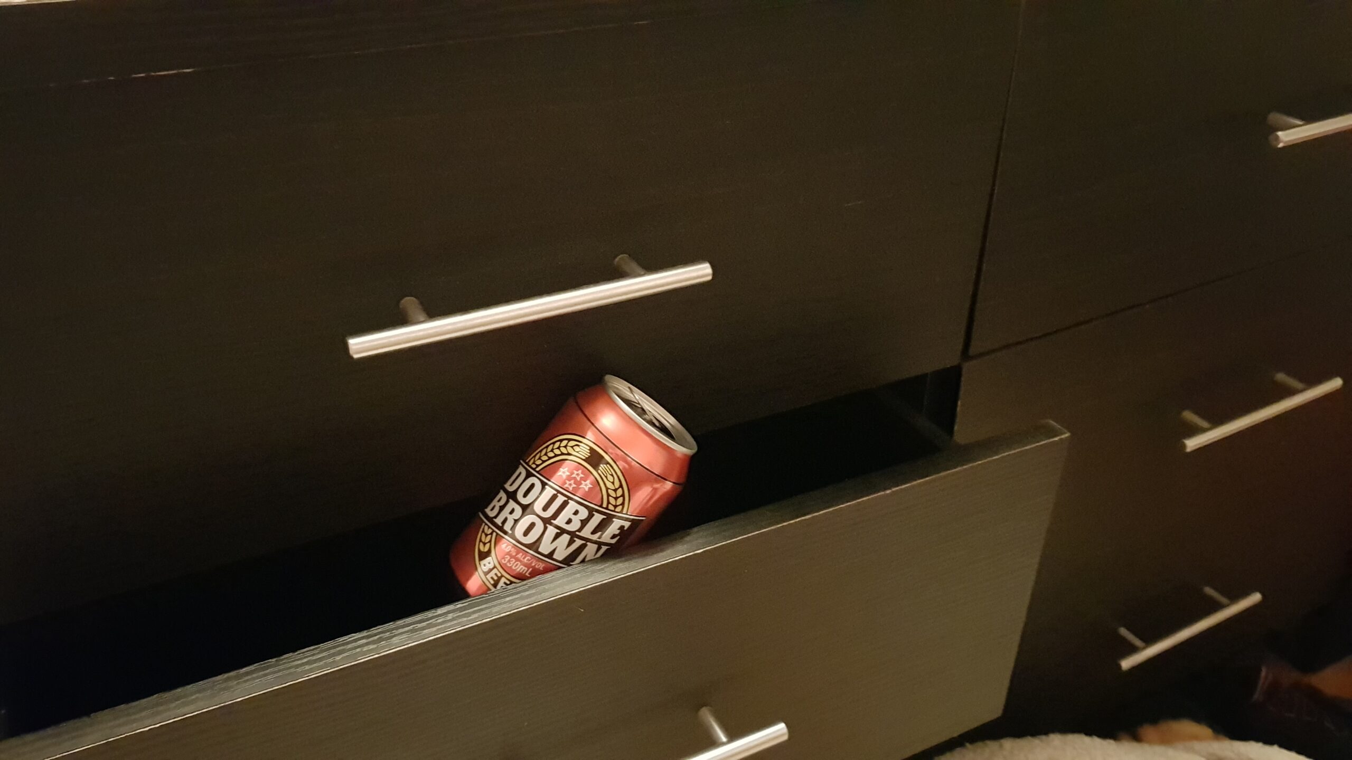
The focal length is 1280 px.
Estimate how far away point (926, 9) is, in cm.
54.4
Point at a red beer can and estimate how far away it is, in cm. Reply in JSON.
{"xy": [578, 488], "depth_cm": 55.8}
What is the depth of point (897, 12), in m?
0.539
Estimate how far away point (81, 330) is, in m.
0.470
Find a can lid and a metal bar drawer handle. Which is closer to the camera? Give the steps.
Can lid: at (649, 414), depth: about 57.1 cm
Metal bar drawer handle: at (526, 307), depth: about 51.7 cm
Comparison: 51.7 < 57.1
Closer to the camera: metal bar drawer handle
